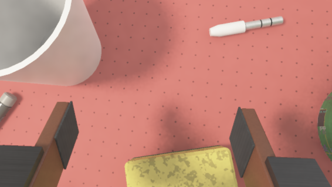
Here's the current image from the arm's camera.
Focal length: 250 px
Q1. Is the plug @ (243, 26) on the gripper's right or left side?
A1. right

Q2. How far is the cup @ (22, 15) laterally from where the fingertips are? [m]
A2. 0.102 m to the left

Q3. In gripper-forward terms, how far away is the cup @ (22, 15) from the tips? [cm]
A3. 9.0 cm

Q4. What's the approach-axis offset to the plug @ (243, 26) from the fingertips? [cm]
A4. 9.9 cm

